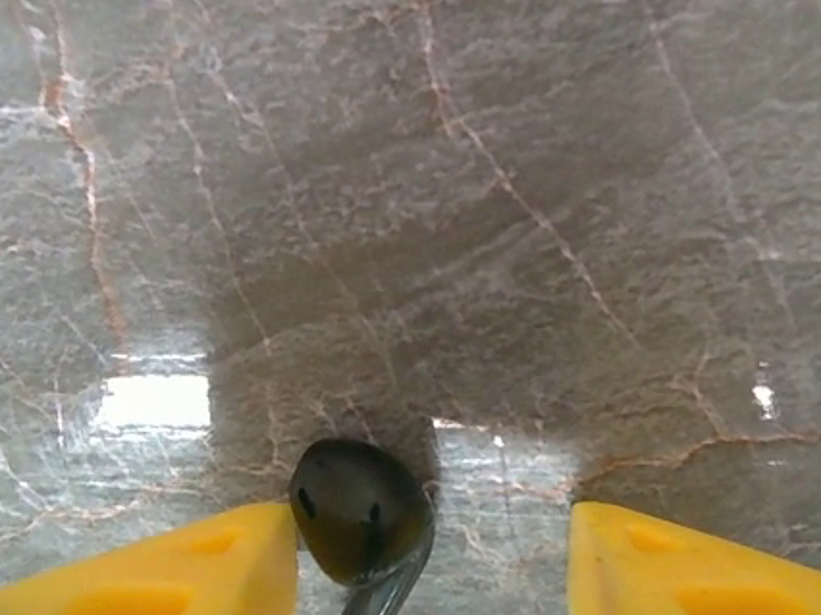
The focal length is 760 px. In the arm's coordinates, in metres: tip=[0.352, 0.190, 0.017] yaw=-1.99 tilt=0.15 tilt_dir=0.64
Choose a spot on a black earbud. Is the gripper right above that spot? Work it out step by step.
Black earbud: pixel (363, 509)
Where the gripper would land: (430, 535)
Offset right in the picture ≈ -0.007 m
Offset up in the picture ≈ 0.008 m
Picture right, in the arm's axes = (cos(yaw), sin(yaw)) = (cos(-1.99), sin(-1.99)) = (-0.407, -0.913)
Picture up, in the arm's axes = (-sin(yaw), cos(yaw)) = (0.913, -0.407)
Move = offset right × picture right + offset up × picture up = -0.007 × (-0.407, -0.913) + 0.008 × (0.913, -0.407) = (0.010, 0.003) m
Goal = tip + move = (0.352, 0.190) + (0.010, 0.003) = (0.362, 0.193) m
Length of the move = √(0.010² + 0.003²) = 0.010 m
Lined up (within 0.02 m)? 0.010 < 0.02, so yes
